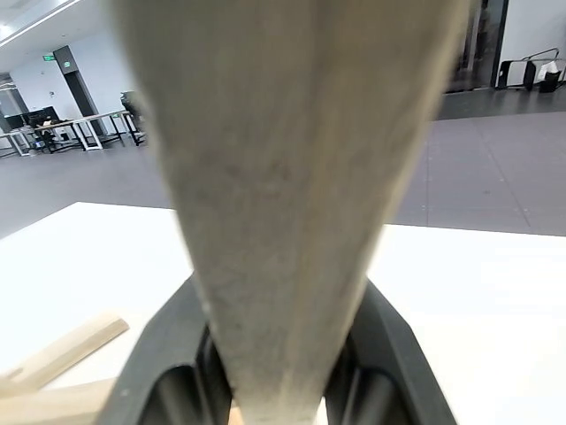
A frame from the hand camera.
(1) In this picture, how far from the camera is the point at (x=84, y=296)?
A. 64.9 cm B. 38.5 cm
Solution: B.
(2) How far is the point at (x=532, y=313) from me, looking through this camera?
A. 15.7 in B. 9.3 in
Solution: B.
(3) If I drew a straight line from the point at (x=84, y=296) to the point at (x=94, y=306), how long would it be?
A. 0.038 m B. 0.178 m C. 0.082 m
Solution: A.
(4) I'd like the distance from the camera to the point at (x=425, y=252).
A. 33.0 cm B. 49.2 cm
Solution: A.
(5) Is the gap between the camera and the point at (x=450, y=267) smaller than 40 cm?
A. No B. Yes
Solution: B.
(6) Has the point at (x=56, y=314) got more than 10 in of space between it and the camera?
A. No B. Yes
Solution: B.
